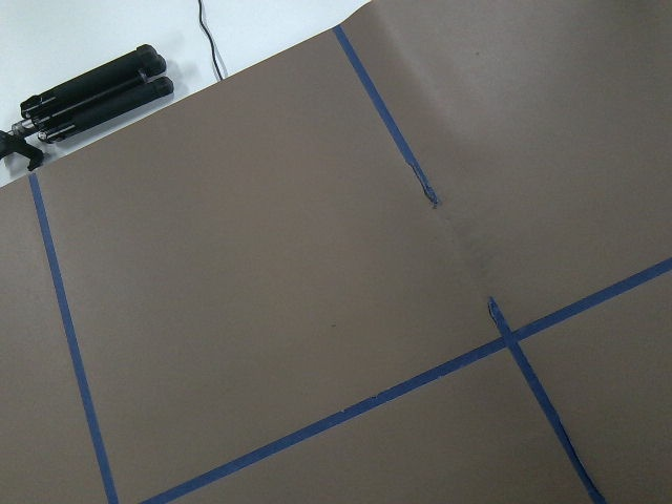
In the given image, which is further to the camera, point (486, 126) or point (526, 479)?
point (486, 126)

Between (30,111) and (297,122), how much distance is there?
395 mm

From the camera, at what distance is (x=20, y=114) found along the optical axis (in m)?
0.73

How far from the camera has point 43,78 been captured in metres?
0.75

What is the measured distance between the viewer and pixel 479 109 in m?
0.52

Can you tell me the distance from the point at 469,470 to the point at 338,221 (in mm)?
264

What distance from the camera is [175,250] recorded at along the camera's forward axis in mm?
528

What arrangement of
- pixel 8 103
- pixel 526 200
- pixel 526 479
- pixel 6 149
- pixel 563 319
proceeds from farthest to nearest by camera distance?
pixel 8 103 > pixel 6 149 > pixel 526 200 > pixel 563 319 > pixel 526 479

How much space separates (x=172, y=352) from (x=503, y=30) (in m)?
0.49

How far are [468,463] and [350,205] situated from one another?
26.8 centimetres

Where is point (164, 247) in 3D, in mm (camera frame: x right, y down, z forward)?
(-187, -8, 531)

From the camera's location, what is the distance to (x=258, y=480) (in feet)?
1.48

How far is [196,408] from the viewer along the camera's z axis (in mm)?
477

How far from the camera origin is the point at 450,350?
454 millimetres

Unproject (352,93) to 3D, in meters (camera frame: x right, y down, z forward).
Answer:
(0.018, -0.180, 0.546)

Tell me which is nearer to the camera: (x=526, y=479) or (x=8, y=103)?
(x=526, y=479)

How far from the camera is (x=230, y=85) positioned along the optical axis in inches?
22.63

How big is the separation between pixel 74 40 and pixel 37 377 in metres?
0.54

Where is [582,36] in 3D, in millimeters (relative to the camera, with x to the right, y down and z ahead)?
(263, -234, 520)

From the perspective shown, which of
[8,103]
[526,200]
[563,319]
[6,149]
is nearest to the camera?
[563,319]

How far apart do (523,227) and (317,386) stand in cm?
25.1

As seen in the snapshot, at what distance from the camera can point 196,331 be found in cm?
49.9

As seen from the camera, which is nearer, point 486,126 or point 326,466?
point 326,466
